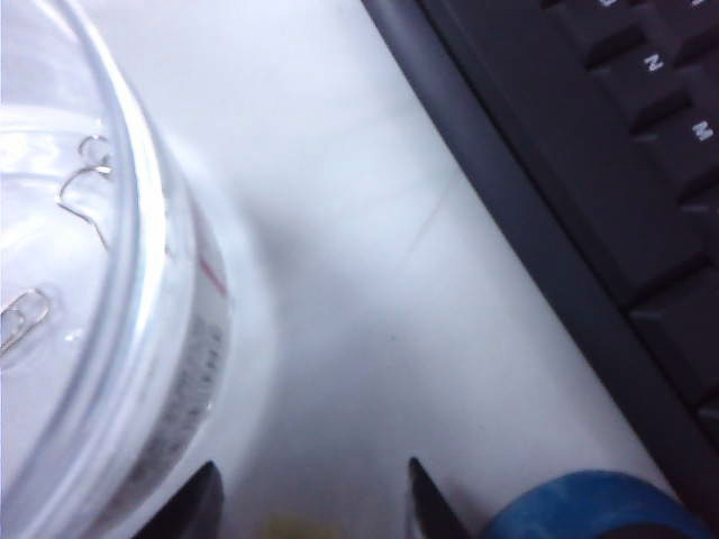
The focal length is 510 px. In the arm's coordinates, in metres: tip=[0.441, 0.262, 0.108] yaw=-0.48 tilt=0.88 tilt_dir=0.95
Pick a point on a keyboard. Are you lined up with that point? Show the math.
Keyboard: at (598, 90)
Where the gripper would land, going straight down: (312, 461)
Error right in the image: about 0.059 m
Error up in the image: about 0.083 m
Image right, in the arm's axes = (cos(yaw), sin(yaw)) = (cos(-0.48), sin(-0.48)) = (0.887, -0.462)
Image up, in the arm's axes = (-sin(yaw), cos(yaw)) = (0.462, 0.887)
Move = error right * image right + error up * image up = 0.059 * (0.887, -0.462) + 0.083 * (0.462, 0.887) = (0.091, 0.046) m
Target = tip + move = (0.441, 0.262) + (0.091, 0.046) = (0.532, 0.308) m
Length of the move = sqrt(0.091^2 + 0.046^2) = 0.102 m
Lined up (within 0.02 m)? 0.102 >= 0.02, so no
